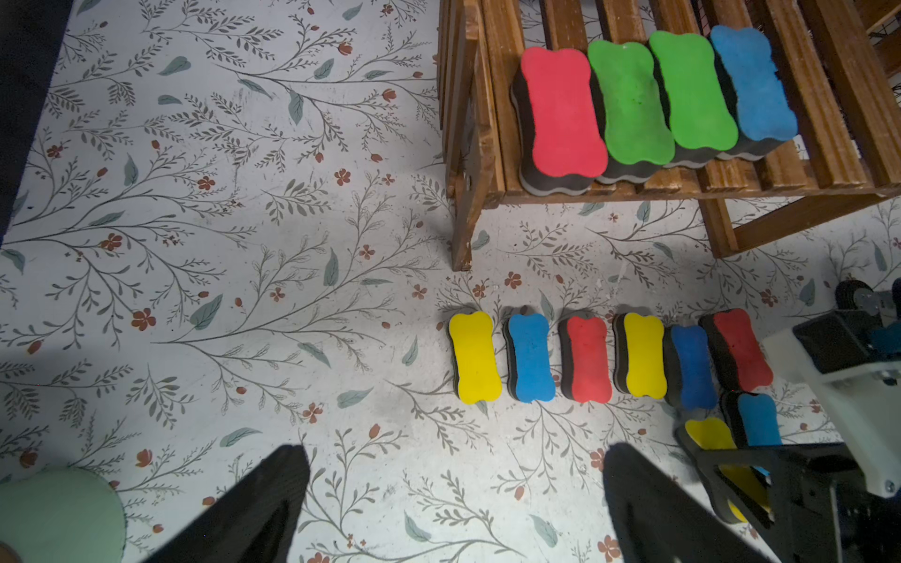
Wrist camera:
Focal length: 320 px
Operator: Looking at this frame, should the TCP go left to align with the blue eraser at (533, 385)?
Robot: no
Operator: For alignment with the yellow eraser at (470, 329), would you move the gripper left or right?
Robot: right
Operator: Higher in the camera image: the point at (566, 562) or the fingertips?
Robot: the fingertips
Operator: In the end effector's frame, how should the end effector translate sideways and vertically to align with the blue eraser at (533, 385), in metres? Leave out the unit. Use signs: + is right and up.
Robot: (0.072, -0.110)
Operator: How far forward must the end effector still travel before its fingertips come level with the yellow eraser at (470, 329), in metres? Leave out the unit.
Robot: 0.167
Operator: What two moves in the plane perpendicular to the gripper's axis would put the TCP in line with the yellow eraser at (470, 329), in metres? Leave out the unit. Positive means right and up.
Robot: (0.018, -0.072)
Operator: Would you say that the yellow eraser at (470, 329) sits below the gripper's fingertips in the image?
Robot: no
